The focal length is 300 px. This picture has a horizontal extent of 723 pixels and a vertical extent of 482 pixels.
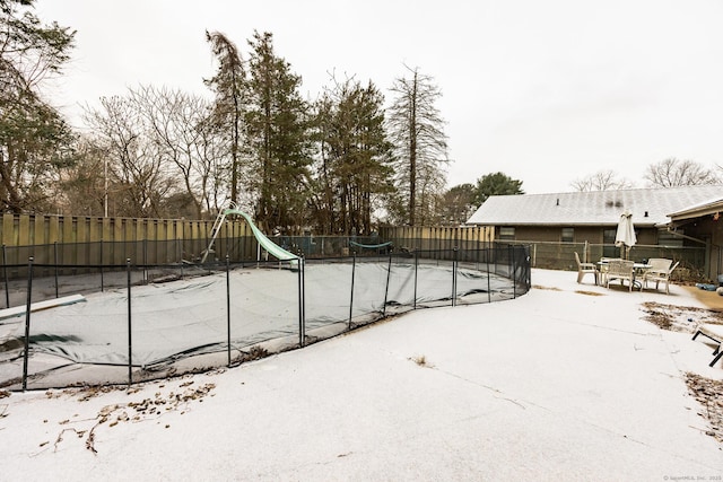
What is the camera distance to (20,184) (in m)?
10.7

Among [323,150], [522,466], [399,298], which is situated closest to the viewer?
[522,466]

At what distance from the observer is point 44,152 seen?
9617 millimetres

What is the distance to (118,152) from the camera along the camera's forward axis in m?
16.4

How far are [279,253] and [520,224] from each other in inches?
610

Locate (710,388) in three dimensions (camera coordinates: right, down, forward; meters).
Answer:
(3.76, 1.59, 3.23)

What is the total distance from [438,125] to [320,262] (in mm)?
14897

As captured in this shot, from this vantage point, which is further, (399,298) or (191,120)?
(191,120)

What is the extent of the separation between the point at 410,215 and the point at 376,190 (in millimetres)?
2856

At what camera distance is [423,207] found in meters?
19.8

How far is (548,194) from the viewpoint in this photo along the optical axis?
819 inches

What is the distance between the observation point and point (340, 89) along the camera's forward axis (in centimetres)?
1772

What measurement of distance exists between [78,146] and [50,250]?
7.57 metres

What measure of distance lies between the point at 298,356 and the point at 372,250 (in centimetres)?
1273

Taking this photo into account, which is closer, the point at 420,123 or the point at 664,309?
the point at 664,309

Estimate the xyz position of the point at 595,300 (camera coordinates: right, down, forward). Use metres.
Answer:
(5.97, 1.52, 7.62)

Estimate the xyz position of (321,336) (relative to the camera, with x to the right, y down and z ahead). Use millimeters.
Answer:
(-655, 1567, 4887)

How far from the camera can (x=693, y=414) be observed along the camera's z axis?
8.99 ft

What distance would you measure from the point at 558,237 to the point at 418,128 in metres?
10.5

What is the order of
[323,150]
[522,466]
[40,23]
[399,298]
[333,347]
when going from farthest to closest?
[323,150] > [40,23] > [399,298] > [333,347] > [522,466]

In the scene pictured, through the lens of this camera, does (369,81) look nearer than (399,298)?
No

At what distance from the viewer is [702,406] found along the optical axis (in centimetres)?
287

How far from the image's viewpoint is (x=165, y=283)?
23.1 ft
